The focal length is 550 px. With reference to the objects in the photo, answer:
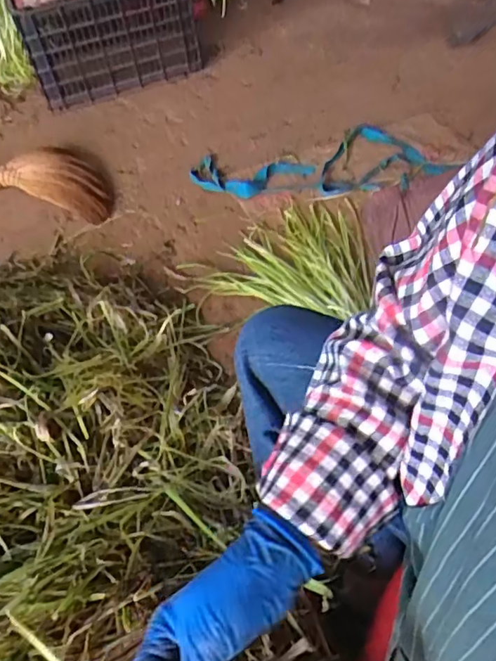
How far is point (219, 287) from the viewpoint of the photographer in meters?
1.10

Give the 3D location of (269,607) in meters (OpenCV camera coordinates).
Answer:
(0.013, 0.171, 0.338)

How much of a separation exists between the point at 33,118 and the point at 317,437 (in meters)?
1.42

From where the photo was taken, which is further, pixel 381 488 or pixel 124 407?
pixel 124 407

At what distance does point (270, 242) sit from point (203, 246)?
0.15 m

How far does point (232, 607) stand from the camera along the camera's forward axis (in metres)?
0.33

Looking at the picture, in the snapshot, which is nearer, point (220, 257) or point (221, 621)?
point (221, 621)

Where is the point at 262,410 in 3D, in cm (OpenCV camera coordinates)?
(1.4, 7.9, 53.8)

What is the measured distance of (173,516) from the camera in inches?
27.32

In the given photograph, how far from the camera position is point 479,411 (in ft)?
1.01

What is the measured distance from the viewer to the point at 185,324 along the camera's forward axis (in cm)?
105.0

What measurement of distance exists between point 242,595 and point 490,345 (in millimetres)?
205

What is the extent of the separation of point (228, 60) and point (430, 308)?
1.52 meters

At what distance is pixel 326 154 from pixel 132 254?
20.94 inches

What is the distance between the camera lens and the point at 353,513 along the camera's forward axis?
369 mm

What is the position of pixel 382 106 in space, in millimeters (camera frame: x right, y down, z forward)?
(355, -590, 1443)

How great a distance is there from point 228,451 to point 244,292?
0.36 metres

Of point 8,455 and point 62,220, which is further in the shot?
point 62,220

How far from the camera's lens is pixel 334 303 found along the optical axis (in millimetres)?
1024

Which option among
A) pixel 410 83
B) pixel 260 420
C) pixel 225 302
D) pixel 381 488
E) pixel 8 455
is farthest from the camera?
pixel 410 83

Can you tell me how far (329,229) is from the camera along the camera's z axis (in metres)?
1.18

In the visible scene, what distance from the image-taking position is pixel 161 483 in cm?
80.2

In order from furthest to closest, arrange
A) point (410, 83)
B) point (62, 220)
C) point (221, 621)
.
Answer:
point (410, 83) > point (62, 220) > point (221, 621)
